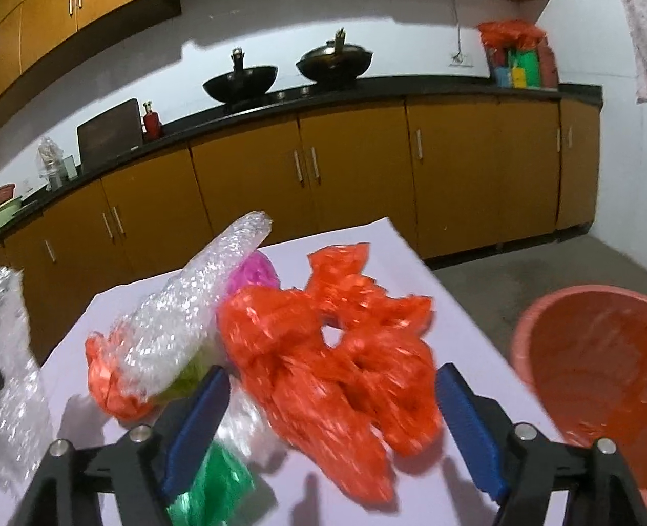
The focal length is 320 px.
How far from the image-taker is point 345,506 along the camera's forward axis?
145 millimetres

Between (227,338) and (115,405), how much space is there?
136 millimetres

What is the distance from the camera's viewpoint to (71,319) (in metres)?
1.15

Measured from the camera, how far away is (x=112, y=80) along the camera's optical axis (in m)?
1.21

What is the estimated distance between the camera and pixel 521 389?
0.583ft

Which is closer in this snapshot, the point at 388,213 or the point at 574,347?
the point at 574,347

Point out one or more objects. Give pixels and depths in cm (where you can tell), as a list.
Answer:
- orange basin [628,385]
- grey concrete floor [566,272]: 107.0 cm
- green wrapper [213,503]: 12.7 cm

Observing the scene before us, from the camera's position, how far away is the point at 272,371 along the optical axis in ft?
0.58

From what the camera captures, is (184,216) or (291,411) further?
(184,216)

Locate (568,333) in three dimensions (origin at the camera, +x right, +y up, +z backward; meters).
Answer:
(0.293, -0.078, -0.285)

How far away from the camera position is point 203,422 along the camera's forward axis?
0.08 m

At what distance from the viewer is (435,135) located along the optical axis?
1.03 metres

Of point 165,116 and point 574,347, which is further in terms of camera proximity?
point 165,116

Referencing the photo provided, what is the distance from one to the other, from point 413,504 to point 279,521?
0.267 ft

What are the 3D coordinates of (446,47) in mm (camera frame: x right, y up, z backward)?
(658, 1213, -1345)

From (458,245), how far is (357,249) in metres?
1.08

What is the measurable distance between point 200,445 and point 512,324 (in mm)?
1079

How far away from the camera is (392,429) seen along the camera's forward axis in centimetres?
14.5
